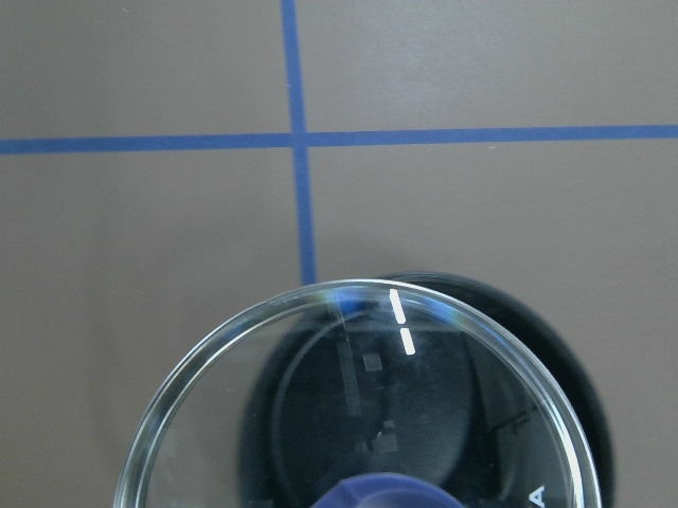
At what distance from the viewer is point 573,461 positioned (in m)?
0.24

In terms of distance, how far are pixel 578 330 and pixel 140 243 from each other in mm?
290

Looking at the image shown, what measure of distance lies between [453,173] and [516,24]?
4.85 inches

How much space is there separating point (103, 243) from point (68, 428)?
112mm

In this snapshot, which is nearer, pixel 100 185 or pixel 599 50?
pixel 100 185

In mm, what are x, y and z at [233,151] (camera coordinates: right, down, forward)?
(-70, -69, 324)

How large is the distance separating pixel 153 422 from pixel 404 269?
17.4 cm

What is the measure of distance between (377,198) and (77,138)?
0.20m

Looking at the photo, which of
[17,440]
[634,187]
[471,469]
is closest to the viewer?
[471,469]

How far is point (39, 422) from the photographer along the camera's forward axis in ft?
0.95

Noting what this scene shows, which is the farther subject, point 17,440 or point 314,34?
point 314,34

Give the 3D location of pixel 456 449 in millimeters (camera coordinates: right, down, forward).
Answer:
(63, 104, 264)

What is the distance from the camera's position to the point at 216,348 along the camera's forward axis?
0.23m

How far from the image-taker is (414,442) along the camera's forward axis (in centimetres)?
26.5

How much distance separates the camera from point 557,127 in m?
0.34

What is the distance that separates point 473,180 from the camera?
0.34 meters

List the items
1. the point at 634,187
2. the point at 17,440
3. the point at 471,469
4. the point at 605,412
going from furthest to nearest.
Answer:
the point at 634,187
the point at 605,412
the point at 17,440
the point at 471,469

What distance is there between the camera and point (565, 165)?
342 millimetres

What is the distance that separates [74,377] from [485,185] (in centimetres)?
28.8

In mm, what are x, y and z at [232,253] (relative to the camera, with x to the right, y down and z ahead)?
(-68, -2, 314)

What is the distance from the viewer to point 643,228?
1.113ft

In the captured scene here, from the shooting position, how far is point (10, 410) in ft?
0.95

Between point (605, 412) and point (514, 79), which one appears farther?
point (514, 79)
